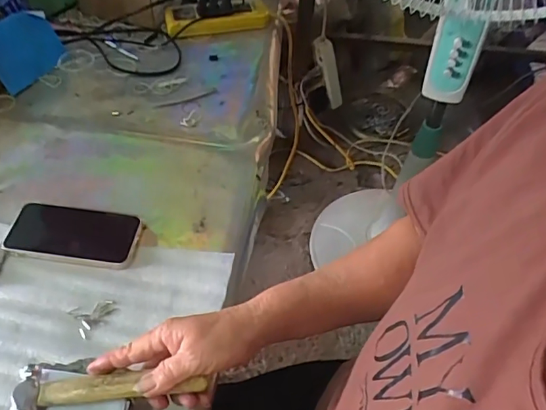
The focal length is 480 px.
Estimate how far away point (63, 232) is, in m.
0.559
